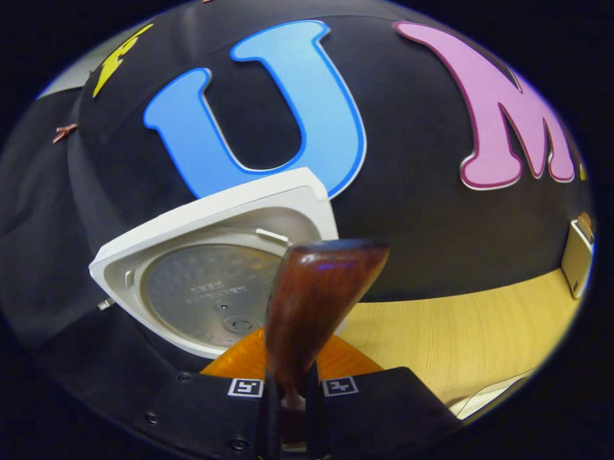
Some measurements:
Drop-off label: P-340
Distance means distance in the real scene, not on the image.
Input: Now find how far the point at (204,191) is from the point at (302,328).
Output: 28.5 centimetres or so.
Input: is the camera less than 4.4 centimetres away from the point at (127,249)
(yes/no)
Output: No
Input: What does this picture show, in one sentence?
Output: A gripper holds an object with a glossy brown, wood-like end in front of a white device with a round metallic plate, with large colorful letters on a black cloth behind.
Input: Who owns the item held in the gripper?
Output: The photo can't show who owns it.
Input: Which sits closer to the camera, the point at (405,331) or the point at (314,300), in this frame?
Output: The point at (314,300), I think.
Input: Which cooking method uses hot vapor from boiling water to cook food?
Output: Steaming
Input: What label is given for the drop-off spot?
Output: P-340
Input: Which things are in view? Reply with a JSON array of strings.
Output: ["brown wood-like object", "white device with round metallic plate", "blue letter U", "pink letter M", "yellow letter", "black cloth", "light wooden surface", "black gripper with orange parts", "square black-and-white markers"]
